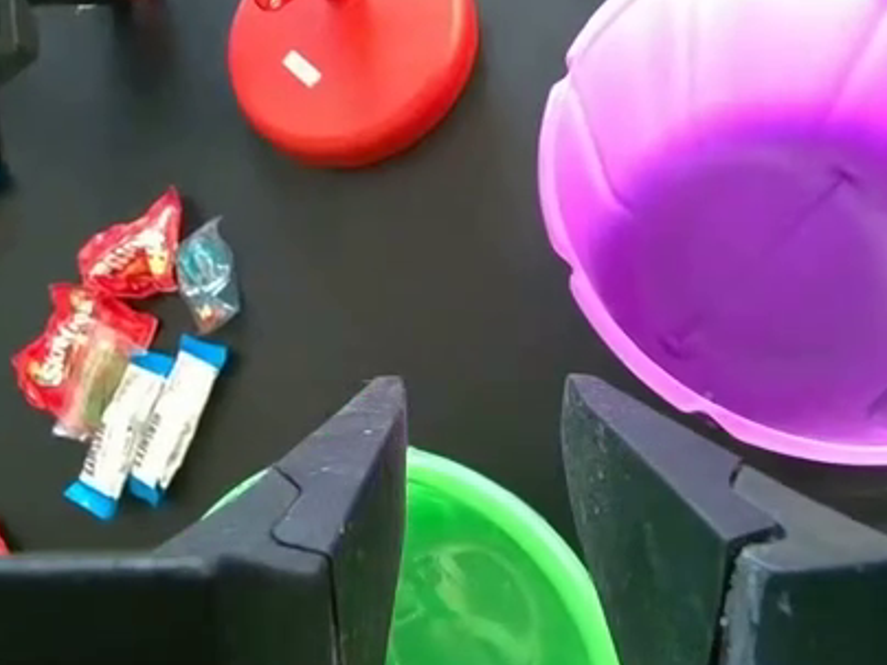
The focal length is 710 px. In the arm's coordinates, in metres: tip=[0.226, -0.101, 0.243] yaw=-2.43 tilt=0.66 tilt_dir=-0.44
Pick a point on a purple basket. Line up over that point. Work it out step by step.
Purple basket: pixel (831, 218)
Where the gripper would land: (608, 443)
Gap right in the picture ≈ 0.107 m
Gap up in the picture ≈ 0.101 m
Picture right, in the arm's axes = (cos(yaw), sin(yaw)) = (cos(-2.43), sin(-2.43)) = (-0.757, -0.653)
Picture up, in the arm's axes = (-sin(yaw), cos(yaw)) = (0.653, -0.757)
Move = gap right × picture right + gap up × picture up = 0.107 × (-0.757, -0.653) + 0.101 × (0.653, -0.757) = (-0.015, -0.146) m
Goal = tip + move = (0.226, -0.101) + (-0.015, -0.146) = (0.211, -0.247) m
Length of the move = √((-0.015)² + (-0.146)²) = 0.147 m
Already lined up (within 0.02 m)? 0.147 ≥ 0.02, so no
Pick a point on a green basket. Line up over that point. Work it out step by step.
Green basket: pixel (466, 580)
Where the gripper would land: (608, 443)
Gap right in the picture ≈ -0.068 m
Gap up in the picture ≈ -0.063 m
Picture right, in the arm's axes = (cos(yaw), sin(yaw)) = (cos(-2.43), sin(-2.43)) = (-0.757, -0.653)
Picture up, in the arm's axes = (-sin(yaw), cos(yaw)) = (0.653, -0.757)
Move = gap right × picture right + gap up × picture up = -0.068 × (-0.757, -0.653) + (-0.063) × (0.653, -0.757) = (0.010, 0.092) m
Goal = tip + move = (0.226, -0.101) + (0.010, 0.092) = (0.236, -0.009) m
Length of the move = √(0.010² + 0.092²) = 0.093 m
Already lined up (within 0.02 m)? 0.093 ≥ 0.02, so no
